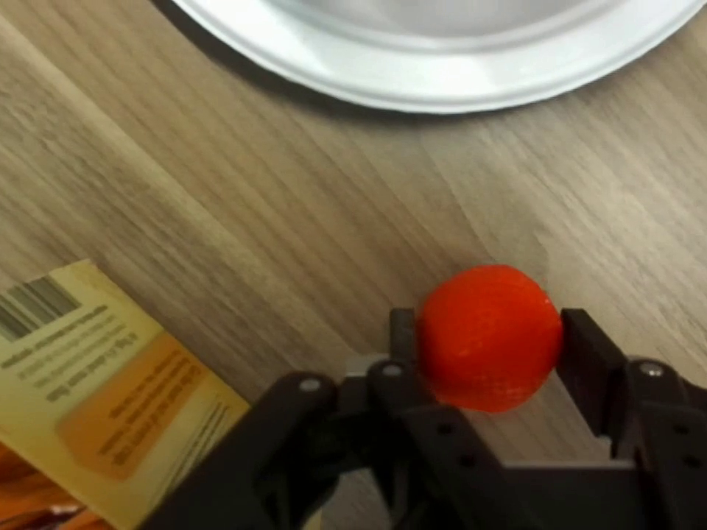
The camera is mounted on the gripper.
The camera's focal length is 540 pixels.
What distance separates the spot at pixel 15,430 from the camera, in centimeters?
12
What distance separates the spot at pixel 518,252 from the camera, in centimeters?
18
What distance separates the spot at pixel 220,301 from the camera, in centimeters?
19
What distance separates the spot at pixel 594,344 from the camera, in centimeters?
14
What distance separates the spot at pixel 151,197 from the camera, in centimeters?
18
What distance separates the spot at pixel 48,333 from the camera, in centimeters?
15
